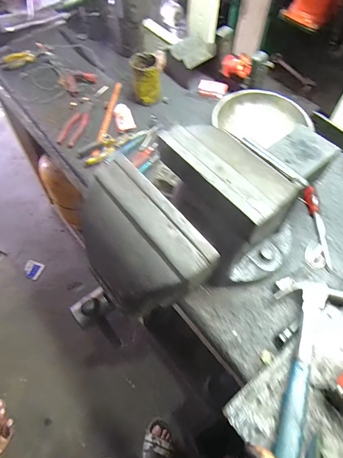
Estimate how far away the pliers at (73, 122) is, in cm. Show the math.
Opposite edges: (92, 103), (67, 146)
True size parallel to the image plane ≈ 13.9 cm
Size in pixels = √((92 - 67)² + (146 - 103)²) = 50 px
Focal length ≈ 300 px
Distance from the camera = focal length · true size / size in pixels = 300 · 13.9 / 50 = 83.4 cm
